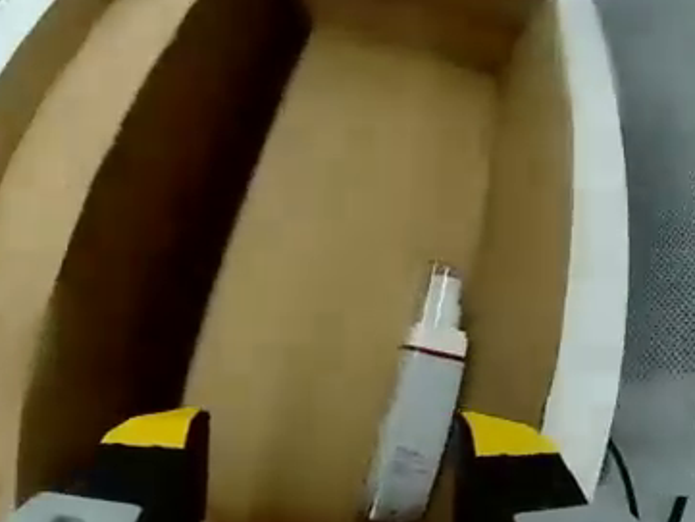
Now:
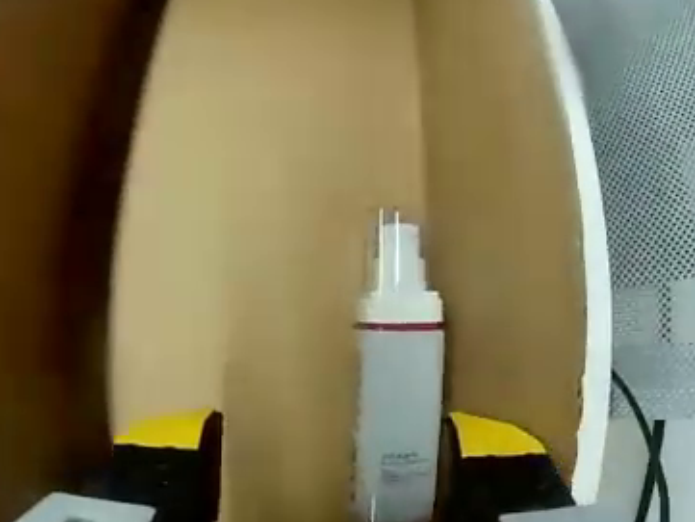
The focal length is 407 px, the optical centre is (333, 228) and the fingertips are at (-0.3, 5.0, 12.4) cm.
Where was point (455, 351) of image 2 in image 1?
[469, 382]
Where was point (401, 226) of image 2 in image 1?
[448, 278]
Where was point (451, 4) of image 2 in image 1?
[520, 104]
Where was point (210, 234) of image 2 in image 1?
[303, 260]
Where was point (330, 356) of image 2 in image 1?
[377, 371]
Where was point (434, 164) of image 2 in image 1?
[487, 235]
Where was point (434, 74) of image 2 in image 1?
[499, 159]
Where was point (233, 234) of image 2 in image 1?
[322, 263]
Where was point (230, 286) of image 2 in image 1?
[311, 303]
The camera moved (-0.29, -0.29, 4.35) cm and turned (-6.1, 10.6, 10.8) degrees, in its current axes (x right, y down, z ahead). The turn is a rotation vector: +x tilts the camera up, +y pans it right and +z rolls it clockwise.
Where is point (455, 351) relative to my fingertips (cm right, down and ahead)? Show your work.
Match in image 1: (469, 382)
Lens distortion: too large to triangulate
Depth: about 13.1 cm
Right of the camera: about 4.2 cm
Down from the camera: about 4.2 cm
From the fingertips = (right, down, depth) - fingertips = (4.2, 4.2, 13.1) - (-0.3, 5.0, 12.4) = (4.5, -0.8, 0.7) cm
Between the fingers? maybe
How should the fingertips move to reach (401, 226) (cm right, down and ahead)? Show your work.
Match in image 1: (448, 278)
Lens distortion: too large to triangulate
Depth: about 13.9 cm
Right of the camera = (x - centre x) * depth / focal length = (401 - 333) * 13.9 / 407 = 2.3 cm
Down from the camera = (y - centre y) * depth / focal length = (226 - 228) * 13.9 / 407 = -0.1 cm
From the fingertips = (right, down, depth) - fingertips = (2.3, -0.1, 13.9) - (-0.3, 5.0, 12.4) = (2.6, -5.1, 1.5) cm
Between the fingers? no
